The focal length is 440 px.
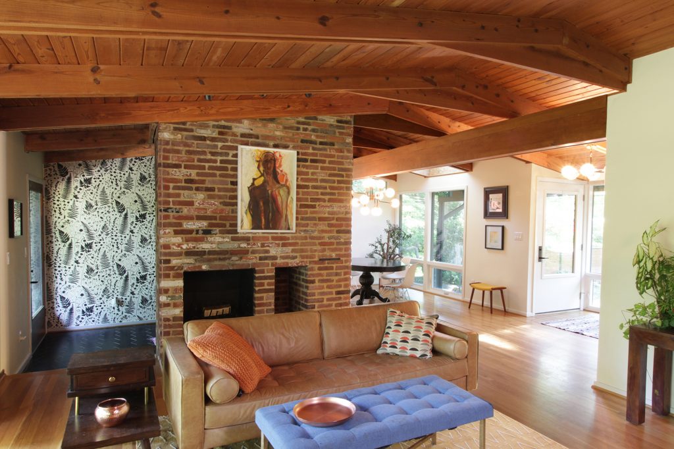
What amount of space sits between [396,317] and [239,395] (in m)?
1.58

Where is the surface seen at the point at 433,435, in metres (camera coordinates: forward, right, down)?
(3.01, 0.65, 1.43)

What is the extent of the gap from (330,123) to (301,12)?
260 cm

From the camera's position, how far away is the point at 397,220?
1027 centimetres

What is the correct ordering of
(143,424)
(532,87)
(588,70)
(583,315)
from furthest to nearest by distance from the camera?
1. (583,315)
2. (532,87)
3. (588,70)
4. (143,424)

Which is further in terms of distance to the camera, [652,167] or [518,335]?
[518,335]

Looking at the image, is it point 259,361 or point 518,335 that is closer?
point 259,361

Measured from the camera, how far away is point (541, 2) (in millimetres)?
2879

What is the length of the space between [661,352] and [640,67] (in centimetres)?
232

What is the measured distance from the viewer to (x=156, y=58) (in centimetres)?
302

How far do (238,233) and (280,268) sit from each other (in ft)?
3.33

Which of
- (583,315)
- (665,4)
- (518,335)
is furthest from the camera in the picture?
(583,315)

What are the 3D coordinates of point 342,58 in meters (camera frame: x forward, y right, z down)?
(3.57, 0.04, -1.33)

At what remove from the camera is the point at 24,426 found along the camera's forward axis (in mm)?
3184

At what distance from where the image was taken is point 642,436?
125 inches

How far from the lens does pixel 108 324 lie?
21.5ft

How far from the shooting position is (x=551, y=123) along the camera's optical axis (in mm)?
4539

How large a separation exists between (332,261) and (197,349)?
2373mm

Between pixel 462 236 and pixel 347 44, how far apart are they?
634cm

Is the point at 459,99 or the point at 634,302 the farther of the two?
the point at 459,99

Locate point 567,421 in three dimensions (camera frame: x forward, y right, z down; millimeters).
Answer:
(3402, 1767, 1504)

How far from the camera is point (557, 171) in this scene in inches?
280

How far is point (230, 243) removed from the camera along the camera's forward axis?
14.8ft
